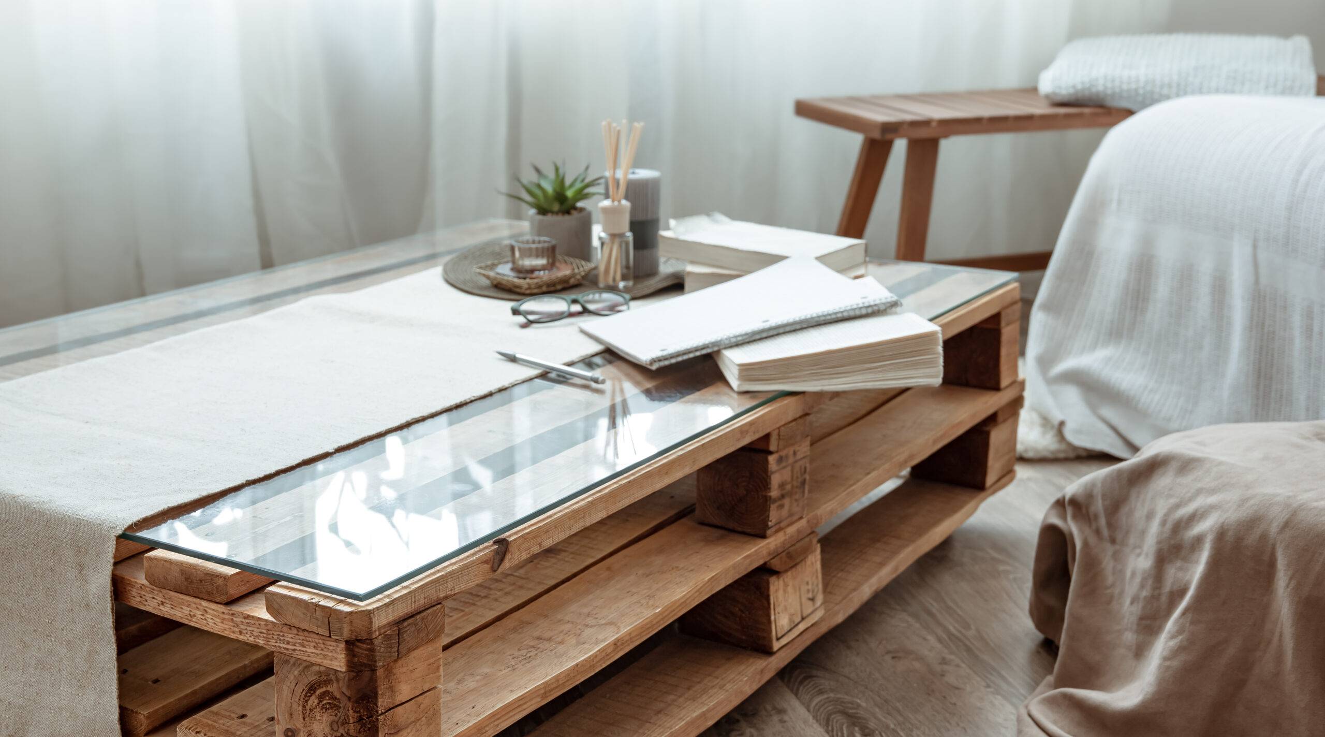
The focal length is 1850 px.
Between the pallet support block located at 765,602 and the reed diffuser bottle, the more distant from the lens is the reed diffuser bottle.
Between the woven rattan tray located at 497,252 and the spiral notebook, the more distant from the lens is the woven rattan tray.
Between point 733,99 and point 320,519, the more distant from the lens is point 733,99.
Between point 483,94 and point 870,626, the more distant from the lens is point 483,94.
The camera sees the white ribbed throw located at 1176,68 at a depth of ten feet.
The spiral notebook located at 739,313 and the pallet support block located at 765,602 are one foot apart.
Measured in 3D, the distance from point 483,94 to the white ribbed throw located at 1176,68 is four feet.
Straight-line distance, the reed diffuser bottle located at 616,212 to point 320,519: two feet.
